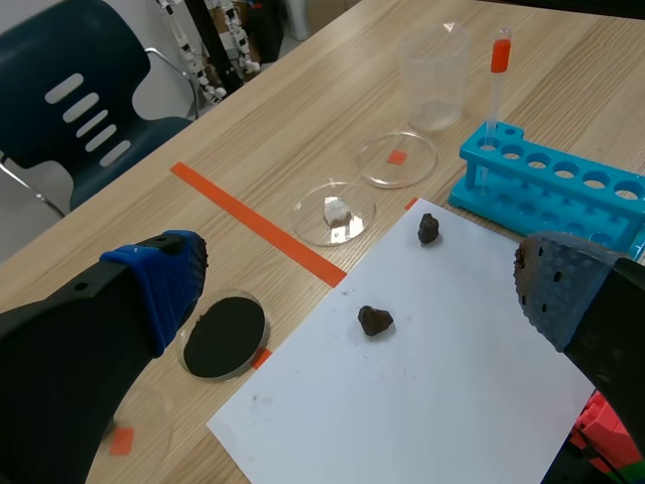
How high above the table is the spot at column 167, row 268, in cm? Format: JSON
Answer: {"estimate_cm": 24.4}
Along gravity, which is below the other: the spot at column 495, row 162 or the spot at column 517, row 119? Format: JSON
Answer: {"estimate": "spot at column 517, row 119"}
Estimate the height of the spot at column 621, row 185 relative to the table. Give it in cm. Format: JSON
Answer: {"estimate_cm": 7.0}
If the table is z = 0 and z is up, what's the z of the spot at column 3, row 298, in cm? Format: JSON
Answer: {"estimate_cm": 0.0}
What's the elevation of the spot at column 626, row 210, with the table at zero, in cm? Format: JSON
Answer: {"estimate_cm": 7.3}
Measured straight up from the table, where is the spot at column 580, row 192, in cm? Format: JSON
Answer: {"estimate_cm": 7.3}
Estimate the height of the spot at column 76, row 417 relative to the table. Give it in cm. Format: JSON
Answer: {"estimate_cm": 25.1}
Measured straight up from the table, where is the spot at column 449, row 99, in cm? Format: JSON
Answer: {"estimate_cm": 3.8}
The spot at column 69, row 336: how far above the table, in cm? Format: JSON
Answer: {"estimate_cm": 26.1}
